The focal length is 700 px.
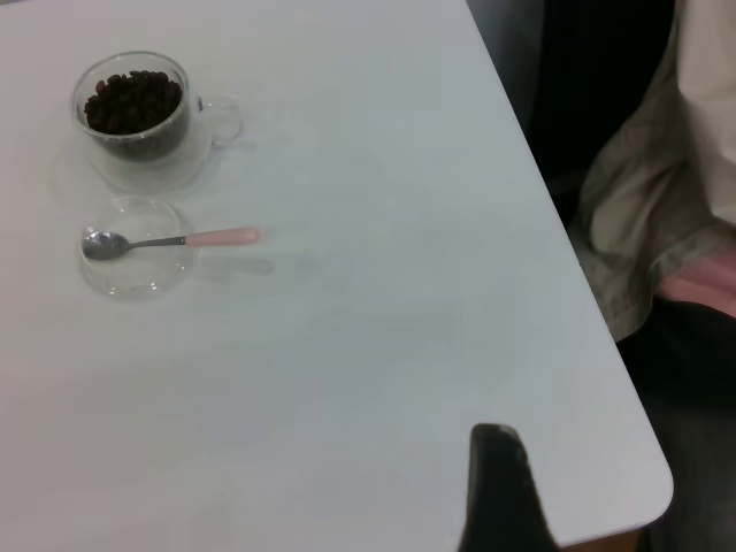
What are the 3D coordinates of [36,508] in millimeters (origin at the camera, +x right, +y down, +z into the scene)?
(-207, 144, 450)

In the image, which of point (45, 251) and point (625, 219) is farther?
point (625, 219)

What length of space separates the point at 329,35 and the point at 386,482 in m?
0.41

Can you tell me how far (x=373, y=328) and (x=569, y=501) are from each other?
6.84 inches

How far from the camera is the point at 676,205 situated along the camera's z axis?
2.564ft

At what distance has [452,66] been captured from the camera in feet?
2.06

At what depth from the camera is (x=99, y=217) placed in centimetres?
55.2

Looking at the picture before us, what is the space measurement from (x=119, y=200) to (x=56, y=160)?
0.07 meters

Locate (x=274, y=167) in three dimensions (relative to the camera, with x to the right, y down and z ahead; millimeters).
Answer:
(-72, -95, 575)

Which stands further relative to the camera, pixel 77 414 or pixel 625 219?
pixel 625 219

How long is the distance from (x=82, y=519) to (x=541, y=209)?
39.5cm

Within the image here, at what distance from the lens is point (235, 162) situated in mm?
578

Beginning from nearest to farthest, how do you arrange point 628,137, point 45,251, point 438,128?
point 45,251 < point 438,128 < point 628,137

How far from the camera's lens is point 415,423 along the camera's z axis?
1.555 ft

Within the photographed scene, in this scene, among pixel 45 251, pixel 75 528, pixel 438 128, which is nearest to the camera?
pixel 75 528

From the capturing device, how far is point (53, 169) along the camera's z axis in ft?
1.89

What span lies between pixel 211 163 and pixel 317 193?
0.09m

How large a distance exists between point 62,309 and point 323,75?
295 millimetres

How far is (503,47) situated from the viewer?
949mm

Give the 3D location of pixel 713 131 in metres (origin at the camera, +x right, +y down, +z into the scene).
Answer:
(0.313, -0.135, 0.630)

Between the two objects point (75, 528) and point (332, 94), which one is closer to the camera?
point (75, 528)

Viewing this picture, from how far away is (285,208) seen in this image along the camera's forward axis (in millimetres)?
557

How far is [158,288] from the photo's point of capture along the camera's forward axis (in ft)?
1.72
